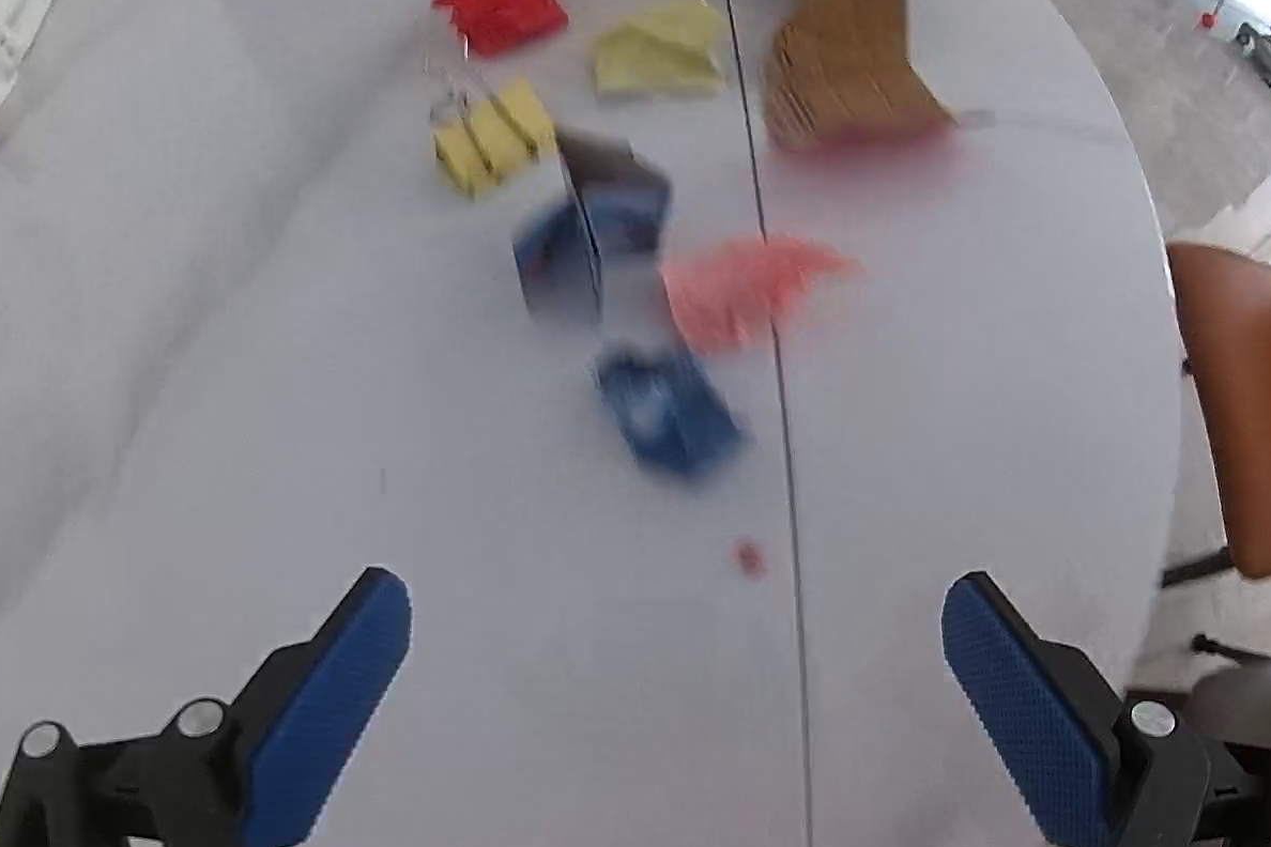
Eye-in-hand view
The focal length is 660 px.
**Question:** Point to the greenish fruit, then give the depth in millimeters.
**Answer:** Not in view

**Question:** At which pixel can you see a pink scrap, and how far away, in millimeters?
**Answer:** column 739, row 291, 251 mm

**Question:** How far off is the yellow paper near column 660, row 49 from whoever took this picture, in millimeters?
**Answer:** Approximately 288 mm

